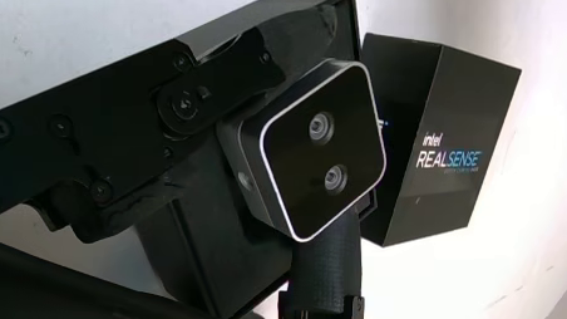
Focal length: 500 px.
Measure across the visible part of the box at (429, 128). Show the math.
Real span ≈ 9.6 cm
Opposite edges: (412, 239), (443, 45)
Apparent span = √((443 − 412)² + (239 − 45)²) = 196 px
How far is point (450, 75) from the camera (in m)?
0.219
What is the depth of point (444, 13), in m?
0.269
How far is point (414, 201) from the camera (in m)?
0.241
